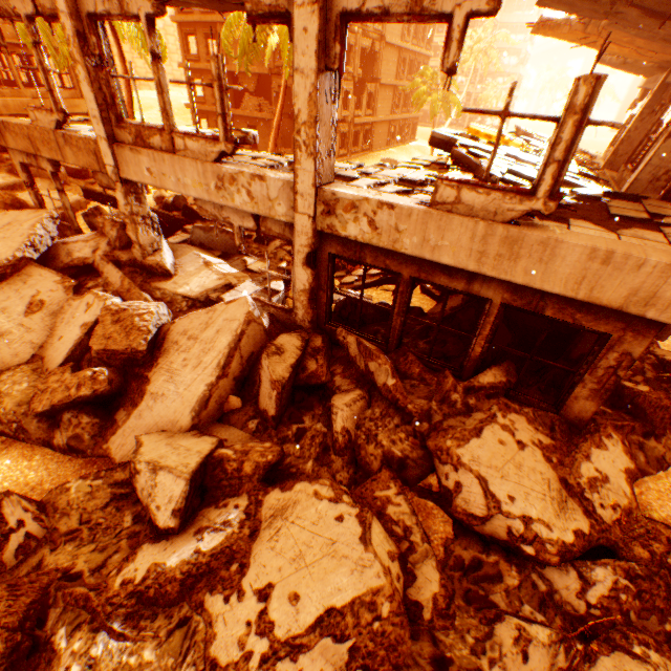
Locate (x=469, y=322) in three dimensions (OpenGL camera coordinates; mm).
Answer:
(2591, 254, -6504)

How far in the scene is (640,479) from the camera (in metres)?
4.99

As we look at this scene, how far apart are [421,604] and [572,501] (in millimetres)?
2378

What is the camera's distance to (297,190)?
17.4 feet

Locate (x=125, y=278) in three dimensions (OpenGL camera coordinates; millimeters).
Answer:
(-5213, 1417, -8320)

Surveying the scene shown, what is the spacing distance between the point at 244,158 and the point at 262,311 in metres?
3.13

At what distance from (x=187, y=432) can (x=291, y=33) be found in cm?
588

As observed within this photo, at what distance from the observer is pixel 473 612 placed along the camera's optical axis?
11.5 ft

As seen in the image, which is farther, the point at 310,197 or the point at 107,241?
the point at 107,241

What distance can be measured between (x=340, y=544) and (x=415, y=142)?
175 ft

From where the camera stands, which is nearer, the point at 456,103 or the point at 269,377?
the point at 269,377

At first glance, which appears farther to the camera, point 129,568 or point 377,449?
point 377,449

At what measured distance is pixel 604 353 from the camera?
176 inches

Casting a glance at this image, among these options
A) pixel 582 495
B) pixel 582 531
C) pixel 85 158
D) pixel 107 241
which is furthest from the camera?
pixel 107 241

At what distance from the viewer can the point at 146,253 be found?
8.45 metres

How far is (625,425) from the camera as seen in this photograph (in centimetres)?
517

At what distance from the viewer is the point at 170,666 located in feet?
9.61

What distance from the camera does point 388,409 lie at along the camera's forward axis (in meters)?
5.20

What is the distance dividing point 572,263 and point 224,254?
8951mm

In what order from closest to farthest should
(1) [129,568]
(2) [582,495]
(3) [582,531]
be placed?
(1) [129,568]
(3) [582,531]
(2) [582,495]

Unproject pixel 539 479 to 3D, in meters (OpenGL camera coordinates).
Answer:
(2.61, -1.85, -4.30)

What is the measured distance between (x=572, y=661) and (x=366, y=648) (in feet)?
7.23

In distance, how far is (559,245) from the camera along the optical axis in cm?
401
